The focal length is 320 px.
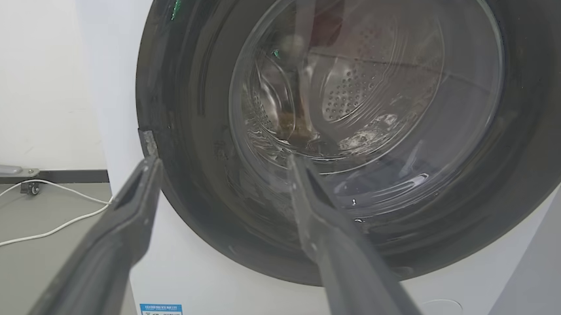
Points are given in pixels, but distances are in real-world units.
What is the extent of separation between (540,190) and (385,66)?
0.791 ft

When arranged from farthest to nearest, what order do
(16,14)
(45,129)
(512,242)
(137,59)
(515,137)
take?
(45,129) > (16,14) > (512,242) > (515,137) > (137,59)

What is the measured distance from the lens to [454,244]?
1.525 ft

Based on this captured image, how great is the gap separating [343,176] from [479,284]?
322 millimetres

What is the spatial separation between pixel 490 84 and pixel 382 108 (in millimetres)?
123

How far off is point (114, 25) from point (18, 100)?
87.2 cm

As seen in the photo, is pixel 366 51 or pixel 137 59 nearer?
pixel 137 59

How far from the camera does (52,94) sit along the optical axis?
0.893m

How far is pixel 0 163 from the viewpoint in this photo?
98.2 centimetres

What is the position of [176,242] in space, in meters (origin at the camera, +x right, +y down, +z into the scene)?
(-0.152, 0.126, 0.458)

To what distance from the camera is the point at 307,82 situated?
16.75 inches

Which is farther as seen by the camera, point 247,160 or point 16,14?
point 16,14

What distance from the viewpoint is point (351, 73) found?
1.414 ft

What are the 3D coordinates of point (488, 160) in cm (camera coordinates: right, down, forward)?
(25.3, 0.3, 42.8)

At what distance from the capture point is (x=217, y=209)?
15.88 inches

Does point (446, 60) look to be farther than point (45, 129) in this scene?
No

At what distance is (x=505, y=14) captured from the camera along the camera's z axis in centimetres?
34.5

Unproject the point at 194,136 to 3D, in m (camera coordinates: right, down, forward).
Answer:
(-0.100, -0.024, 0.360)

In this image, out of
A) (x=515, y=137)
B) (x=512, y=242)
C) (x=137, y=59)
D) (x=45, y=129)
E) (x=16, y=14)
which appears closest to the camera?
(x=137, y=59)

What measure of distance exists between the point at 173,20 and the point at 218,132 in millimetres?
136

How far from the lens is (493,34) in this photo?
0.359 metres

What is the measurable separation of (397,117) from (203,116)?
0.890 ft

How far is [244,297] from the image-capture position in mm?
536
